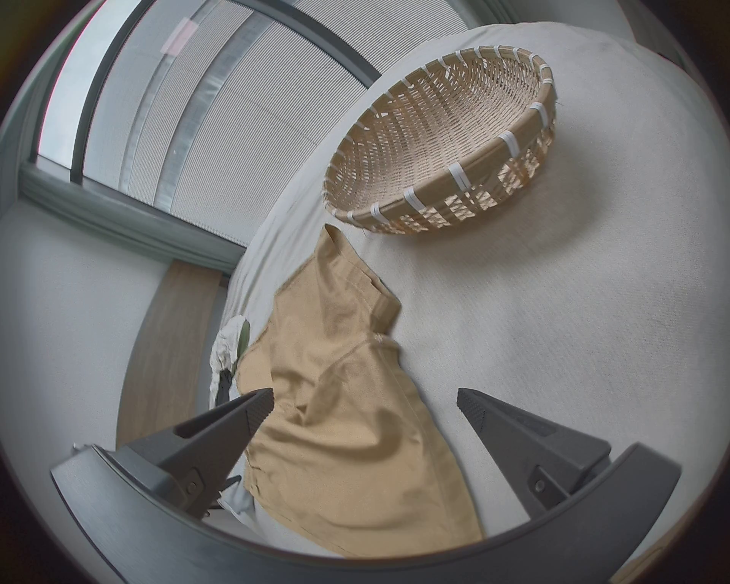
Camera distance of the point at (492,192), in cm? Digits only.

11.1

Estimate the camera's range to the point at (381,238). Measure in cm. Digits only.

24.2

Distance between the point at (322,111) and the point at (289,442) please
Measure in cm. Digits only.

137.2

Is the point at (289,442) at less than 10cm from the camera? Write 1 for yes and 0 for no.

0

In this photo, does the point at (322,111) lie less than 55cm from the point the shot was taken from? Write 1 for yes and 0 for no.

0

